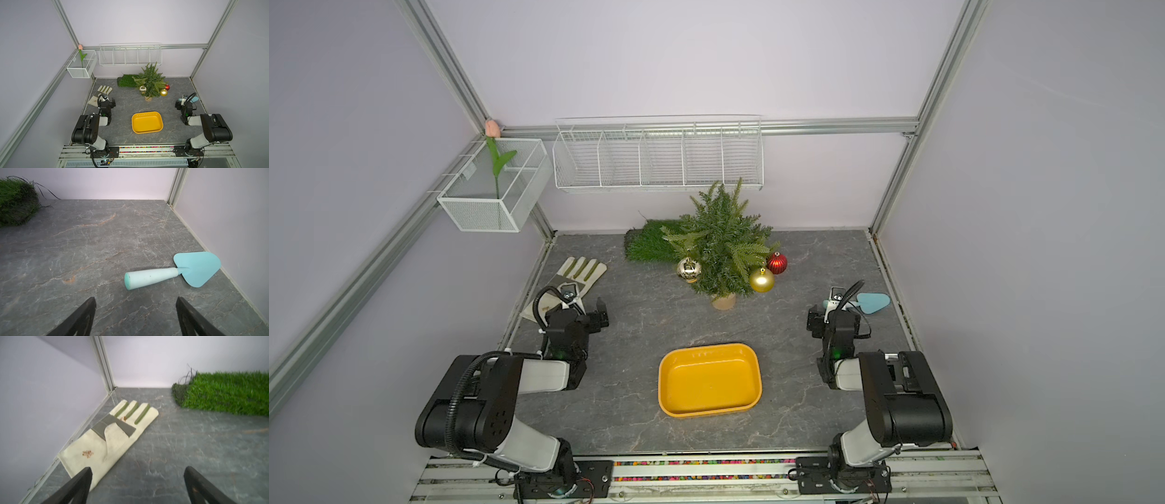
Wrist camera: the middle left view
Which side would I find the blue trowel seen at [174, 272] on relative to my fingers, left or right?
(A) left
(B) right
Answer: B
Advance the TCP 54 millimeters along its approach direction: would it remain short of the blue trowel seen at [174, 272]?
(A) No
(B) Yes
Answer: B
